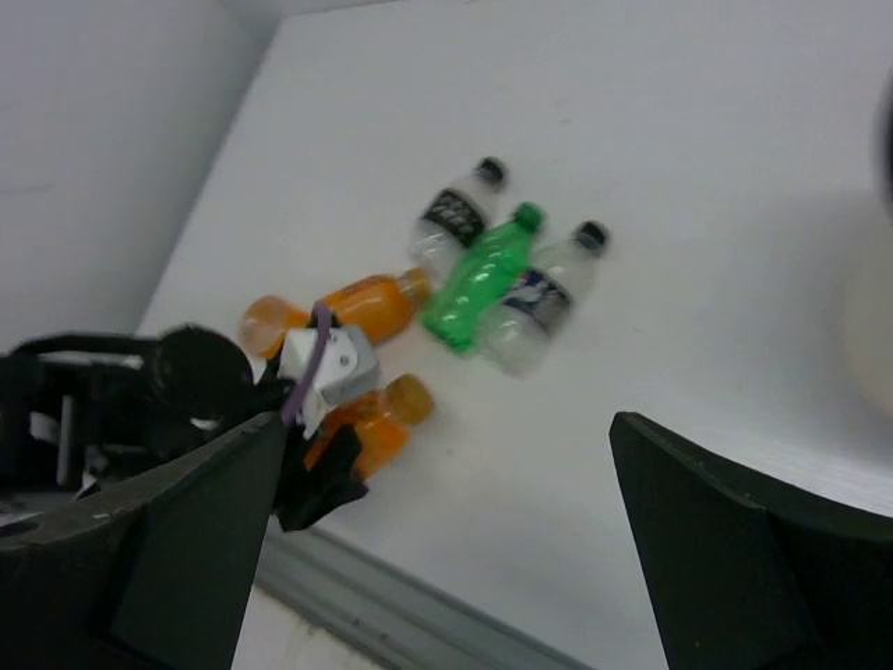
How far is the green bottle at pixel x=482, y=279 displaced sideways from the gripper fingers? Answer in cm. Right 3.2 centimetres
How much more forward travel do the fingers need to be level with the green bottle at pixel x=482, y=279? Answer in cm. 30.9 centimetres
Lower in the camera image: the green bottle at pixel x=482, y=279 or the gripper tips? The gripper tips
